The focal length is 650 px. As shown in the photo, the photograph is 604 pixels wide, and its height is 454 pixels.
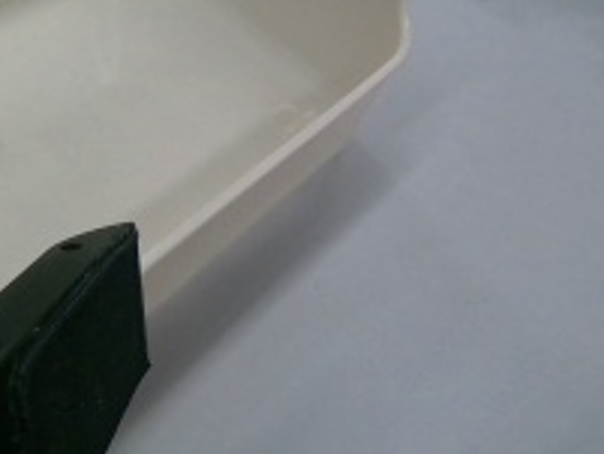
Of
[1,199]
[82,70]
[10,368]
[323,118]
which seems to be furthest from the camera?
[82,70]

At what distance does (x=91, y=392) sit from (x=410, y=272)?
15.0 centimetres

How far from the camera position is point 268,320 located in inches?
7.83

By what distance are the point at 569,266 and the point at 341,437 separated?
0.356 ft

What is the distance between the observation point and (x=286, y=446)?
18.1 centimetres

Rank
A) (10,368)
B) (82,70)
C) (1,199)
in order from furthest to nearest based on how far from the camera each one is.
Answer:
1. (82,70)
2. (1,199)
3. (10,368)

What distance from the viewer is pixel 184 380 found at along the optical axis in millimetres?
185

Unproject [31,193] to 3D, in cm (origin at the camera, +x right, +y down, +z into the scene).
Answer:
(-8.2, -1.0, 20.3)

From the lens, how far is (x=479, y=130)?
25.7 centimetres

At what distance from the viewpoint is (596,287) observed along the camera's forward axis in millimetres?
229

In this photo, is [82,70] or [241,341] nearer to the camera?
[241,341]

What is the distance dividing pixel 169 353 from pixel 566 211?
0.510 feet

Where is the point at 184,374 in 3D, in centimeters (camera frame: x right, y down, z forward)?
(-3.3, 4.2, 18.5)

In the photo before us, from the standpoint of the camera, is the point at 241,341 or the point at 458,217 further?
the point at 458,217

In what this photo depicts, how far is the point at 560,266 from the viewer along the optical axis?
23.1cm

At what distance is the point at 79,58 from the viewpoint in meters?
0.233

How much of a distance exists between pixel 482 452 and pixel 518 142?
0.125 meters

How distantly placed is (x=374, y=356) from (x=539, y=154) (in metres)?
0.115

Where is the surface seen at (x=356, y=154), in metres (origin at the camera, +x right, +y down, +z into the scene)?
(0.020, -0.026, 0.238)

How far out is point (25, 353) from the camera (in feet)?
0.219

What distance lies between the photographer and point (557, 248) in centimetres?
23.5

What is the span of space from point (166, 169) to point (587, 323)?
0.501 feet

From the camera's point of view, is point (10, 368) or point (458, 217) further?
point (458, 217)
